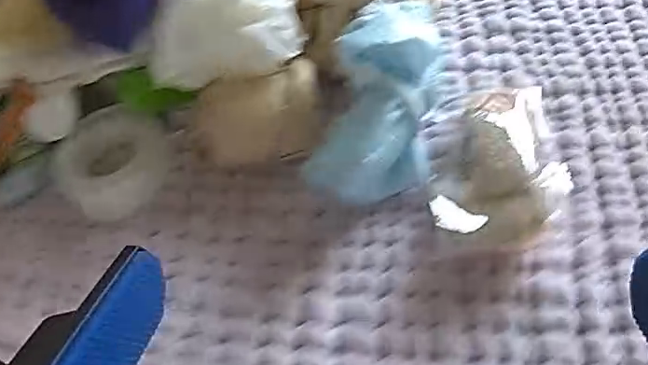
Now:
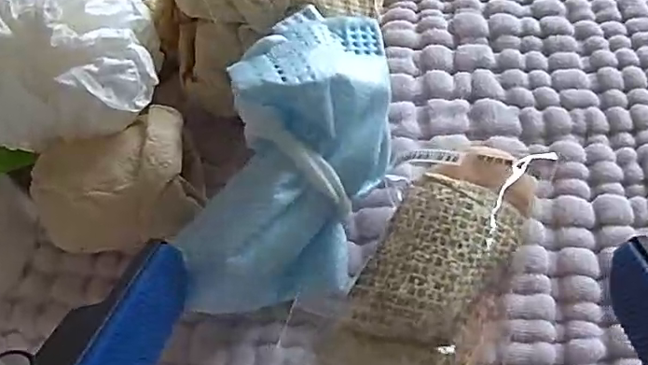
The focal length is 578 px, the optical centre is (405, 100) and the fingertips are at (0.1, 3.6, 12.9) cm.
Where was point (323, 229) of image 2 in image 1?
[409, 142]
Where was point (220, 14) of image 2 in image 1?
[340, 2]
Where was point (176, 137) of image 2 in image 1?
[314, 79]
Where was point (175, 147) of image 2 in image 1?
[312, 86]
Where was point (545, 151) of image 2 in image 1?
[554, 104]
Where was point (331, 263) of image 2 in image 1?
[415, 166]
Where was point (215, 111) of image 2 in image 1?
[324, 68]
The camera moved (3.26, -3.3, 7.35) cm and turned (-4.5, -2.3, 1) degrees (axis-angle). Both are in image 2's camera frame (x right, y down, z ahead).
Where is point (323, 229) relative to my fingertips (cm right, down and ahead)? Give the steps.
In image 1: (409, 142)
Lens distortion: small
With the camera's turn undone = (409, 142) rotated by (4.5, 2.3, -1) degrees = (433, 96)
Disparity in y = 96 − 229 = -133 px
Pixels from centre = 96 − 100 = -4 px
Depth = (focal length × move down − pixels from centre × move ahead) / disparity = (578 × (-3.3) − (-4) × 7.35) / (-133) = (-1907.4 − (-29.4)) / (-133) = -1878 / (-133) = 14.1 cm
Right of the camera = (x − centre x) × depth / focal length = (323 − 405) × 14.1 / 578 = -2.0 cm
Down from the camera = (y − centre y) × depth / focal length = (229 − 100) × 14.1 / 578 = 3.1 cm
From the fingertips = (right, down, depth) − fingertips = (-2.0, 3.1, 14.1) − (0.1, 3.6, 12.9) = (-2.1, -0.5, 1.2) cm
If I closed now, would that point be between the fingertips? maybe
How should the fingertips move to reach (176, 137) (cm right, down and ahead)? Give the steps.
In image 1: (314, 79)
Lens distortion: too large to triangulate
Depth ≈ 14.2 cm
Right of the camera ≈ -6.0 cm
Down from the camera ≈ 1.0 cm
From the fingertips = (right, down, depth) − fingertips = (-6.0, 1.0, 14.2) − (0.1, 3.6, 12.9) = (-6.1, -2.6, 1.3) cm
If I closed now, would that point be between the fingertips? no
